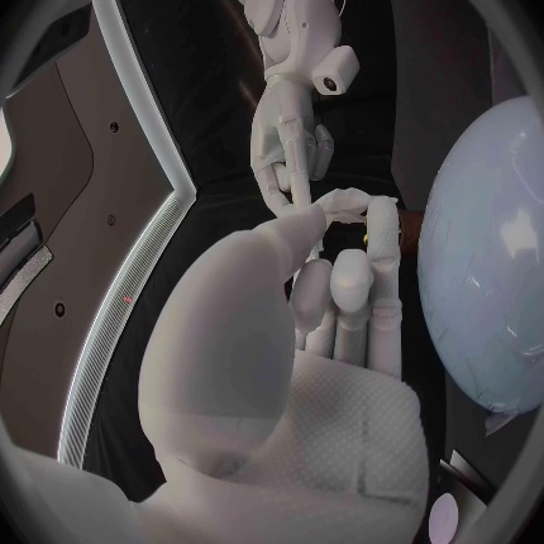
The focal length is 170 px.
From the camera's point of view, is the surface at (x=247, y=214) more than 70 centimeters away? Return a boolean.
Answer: true
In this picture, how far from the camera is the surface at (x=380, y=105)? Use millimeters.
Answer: 706
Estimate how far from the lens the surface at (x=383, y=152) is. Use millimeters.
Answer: 889
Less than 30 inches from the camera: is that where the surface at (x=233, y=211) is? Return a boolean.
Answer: false
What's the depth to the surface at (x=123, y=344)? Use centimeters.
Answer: 93.0
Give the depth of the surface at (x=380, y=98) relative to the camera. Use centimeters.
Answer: 67.7
